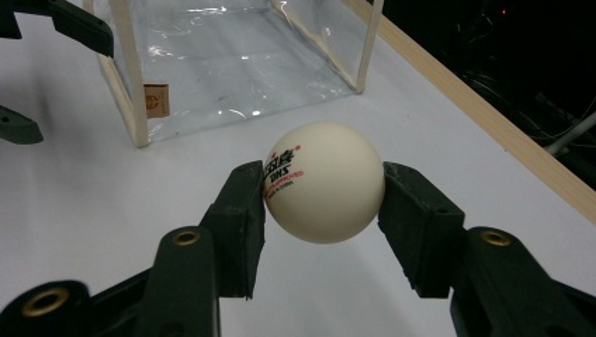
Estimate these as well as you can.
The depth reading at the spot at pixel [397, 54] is 0.441 m.
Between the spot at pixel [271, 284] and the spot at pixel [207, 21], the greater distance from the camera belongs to the spot at pixel [207, 21].
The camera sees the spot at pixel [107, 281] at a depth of 0.189 m.
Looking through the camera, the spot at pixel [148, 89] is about 0.221 m away.
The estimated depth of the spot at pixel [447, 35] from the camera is 1.443 m.
